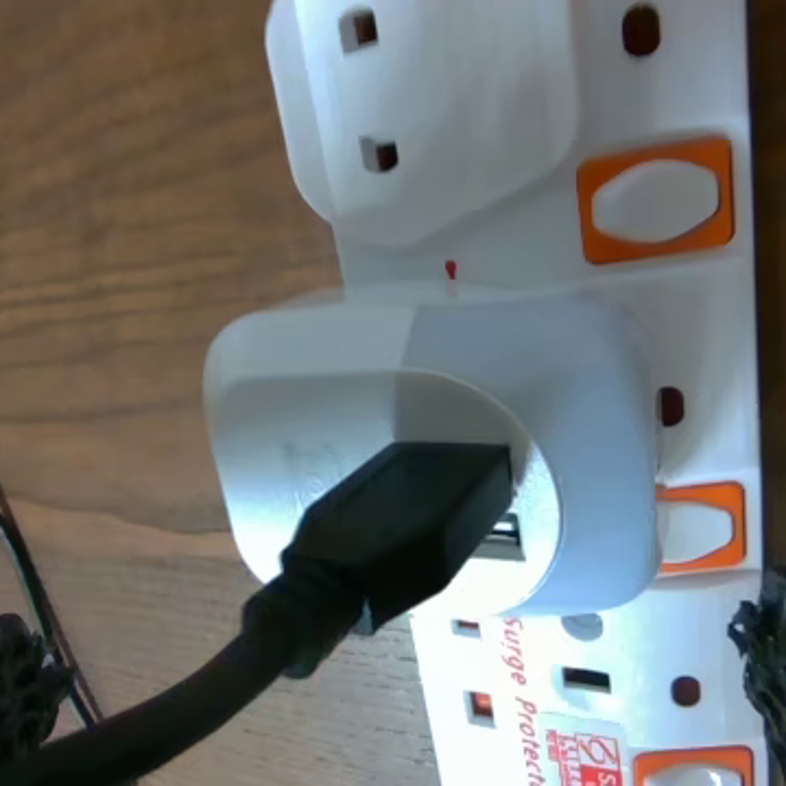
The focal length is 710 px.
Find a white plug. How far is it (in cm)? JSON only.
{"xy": [426, 88], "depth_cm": 10.6}
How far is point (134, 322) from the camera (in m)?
0.19
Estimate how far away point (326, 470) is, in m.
0.10
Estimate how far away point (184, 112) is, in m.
0.16
